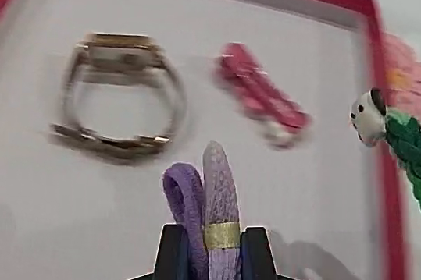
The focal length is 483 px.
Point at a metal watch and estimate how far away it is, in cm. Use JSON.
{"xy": [121, 98], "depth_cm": 23.6}
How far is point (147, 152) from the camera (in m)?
0.220
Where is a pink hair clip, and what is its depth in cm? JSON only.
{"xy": [261, 94], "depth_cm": 24.4}
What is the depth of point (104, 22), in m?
0.260
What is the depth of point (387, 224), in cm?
20.5
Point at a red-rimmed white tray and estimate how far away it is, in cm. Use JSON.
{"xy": [371, 43], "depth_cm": 26.9}
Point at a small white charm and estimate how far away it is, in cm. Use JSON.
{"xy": [367, 114], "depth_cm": 15.3}
